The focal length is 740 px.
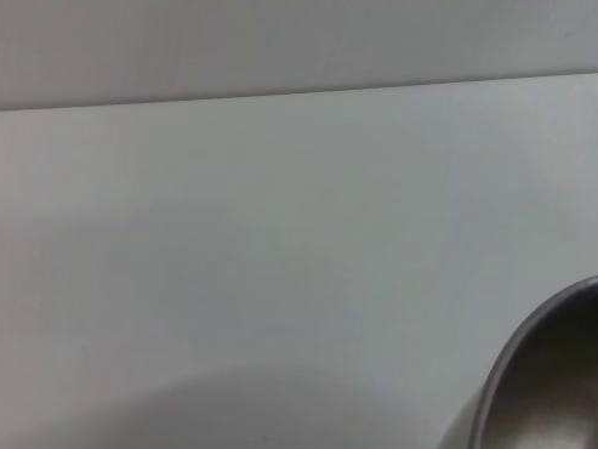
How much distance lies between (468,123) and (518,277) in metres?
0.118

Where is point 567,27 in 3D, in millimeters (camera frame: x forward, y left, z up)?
(503, -176, 130)

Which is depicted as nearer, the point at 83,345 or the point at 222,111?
the point at 83,345

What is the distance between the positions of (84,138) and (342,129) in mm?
154

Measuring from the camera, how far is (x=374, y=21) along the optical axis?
424 mm

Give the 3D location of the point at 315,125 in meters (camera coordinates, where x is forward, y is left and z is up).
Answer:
(0.443, -0.010, 0.059)

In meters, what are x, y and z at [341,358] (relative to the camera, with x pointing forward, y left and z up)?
(0.356, -0.020, -0.064)

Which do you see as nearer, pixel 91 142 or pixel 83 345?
pixel 83 345

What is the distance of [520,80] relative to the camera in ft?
1.765

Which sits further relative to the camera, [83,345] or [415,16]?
[415,16]

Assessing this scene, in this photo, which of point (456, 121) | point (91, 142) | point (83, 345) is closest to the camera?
point (83, 345)

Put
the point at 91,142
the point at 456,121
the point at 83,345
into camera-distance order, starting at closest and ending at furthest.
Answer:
the point at 83,345 → the point at 91,142 → the point at 456,121

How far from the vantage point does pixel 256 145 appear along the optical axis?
42.1 centimetres

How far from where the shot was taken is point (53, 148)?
14.61 inches

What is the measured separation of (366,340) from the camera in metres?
0.366

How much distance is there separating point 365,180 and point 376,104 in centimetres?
6.5

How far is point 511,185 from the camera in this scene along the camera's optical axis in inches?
18.47

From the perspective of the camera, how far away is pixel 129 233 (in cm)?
35.9

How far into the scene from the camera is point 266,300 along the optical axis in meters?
0.363

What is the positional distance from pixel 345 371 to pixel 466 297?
89mm

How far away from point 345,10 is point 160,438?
0.800ft

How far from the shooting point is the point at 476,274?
41.4cm

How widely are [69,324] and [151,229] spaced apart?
6.6cm
